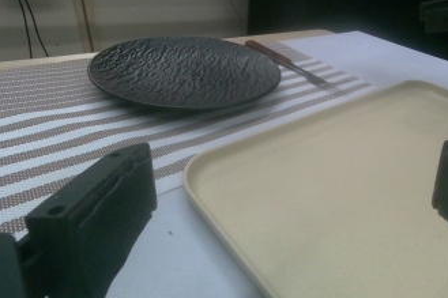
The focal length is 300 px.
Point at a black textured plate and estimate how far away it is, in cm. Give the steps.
Position in the image: (174, 72)
Edges: (89, 73), (279, 73)
Apparent size = 279 - 89 = 190 px
Real size ~ 20.3 cm
Distance = focal length * real size / apparent size = 300 * 20.3 / 190 = 32.1 cm
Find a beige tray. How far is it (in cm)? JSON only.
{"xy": [311, 193], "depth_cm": 21.7}
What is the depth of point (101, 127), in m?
0.256
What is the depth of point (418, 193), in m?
0.231
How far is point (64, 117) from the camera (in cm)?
26.1
